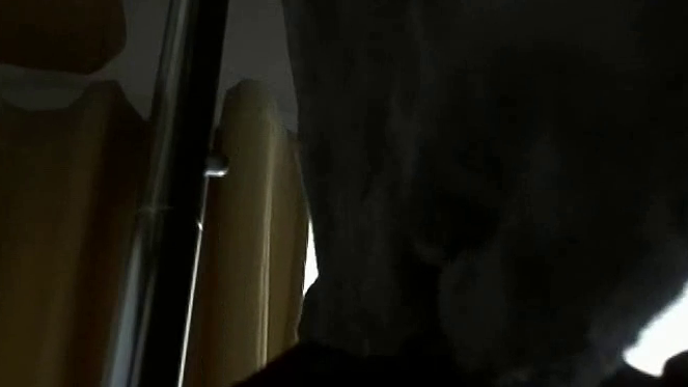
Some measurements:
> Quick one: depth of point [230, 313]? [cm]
about 106.3 cm
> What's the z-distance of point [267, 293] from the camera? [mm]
about 1110 mm
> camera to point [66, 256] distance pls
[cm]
about 102.8 cm
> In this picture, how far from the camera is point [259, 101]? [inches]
about 50.3 in
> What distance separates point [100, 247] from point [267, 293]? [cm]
about 24.6 cm
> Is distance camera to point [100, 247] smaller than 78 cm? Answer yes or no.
no
